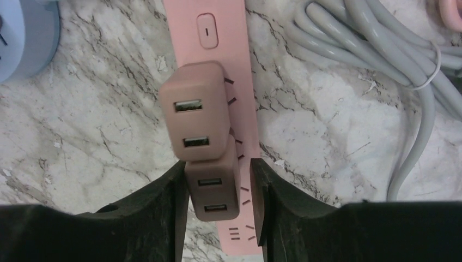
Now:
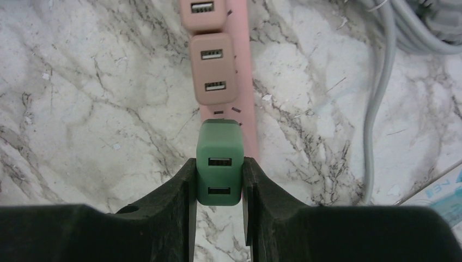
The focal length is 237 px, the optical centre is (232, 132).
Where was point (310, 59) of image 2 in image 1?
[329, 125]
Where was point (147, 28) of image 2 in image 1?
[149, 99]
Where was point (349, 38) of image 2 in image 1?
[377, 103]
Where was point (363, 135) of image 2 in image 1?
[386, 196]
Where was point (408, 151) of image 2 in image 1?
hidden
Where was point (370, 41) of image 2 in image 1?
[403, 105]
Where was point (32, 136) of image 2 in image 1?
[53, 193]
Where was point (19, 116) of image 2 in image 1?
[40, 177]
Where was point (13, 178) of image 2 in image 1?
hidden
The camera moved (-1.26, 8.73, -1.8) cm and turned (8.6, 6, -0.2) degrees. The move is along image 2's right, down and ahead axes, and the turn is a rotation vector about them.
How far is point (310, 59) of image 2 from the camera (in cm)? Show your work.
In image 1: (329, 125)
Lens distortion: small
Without the rotation = (329, 125) rotated by (-8.6, -6, 0.2) degrees = (302, 161)
Disparity in y = 161 - 59 = 102 px
Pixels from centre = 161 - 132 = 29 px
Depth = (focal length · move down - pixels from centre · move ahead) / disparity = (237 · 8.73 - 29 · (-1.8)) / 102 = (2069.01 - (-52.2)) / 102 = 2121.21 / 102 = 20.8 cm
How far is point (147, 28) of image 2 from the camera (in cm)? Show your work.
In image 1: (149, 99)
Lens distortion: small
Without the rotation = (149, 99) rotated by (-8.6, -6, 0.2) degrees = (121, 134)
Disparity in y = 134 - 28 = 106 px
Pixels from centre = 134 - 132 = 2 px
Depth = (focal length · move down - pixels from centre · move ahead) / disparity = (237 · 8.73 - 2 · (-1.8)) / 106 = (2069.01 - (-3.6)) / 106 = 2072.61 / 106 = 19.6 cm
